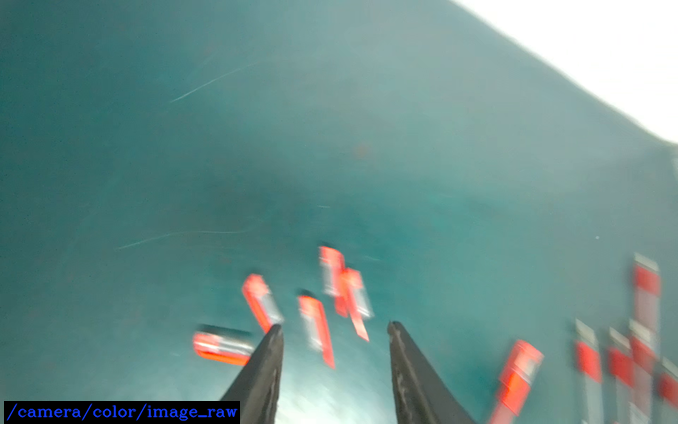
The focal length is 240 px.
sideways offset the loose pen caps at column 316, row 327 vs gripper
0.015 m to the left
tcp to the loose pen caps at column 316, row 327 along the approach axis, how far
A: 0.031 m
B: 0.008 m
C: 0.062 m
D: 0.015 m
C
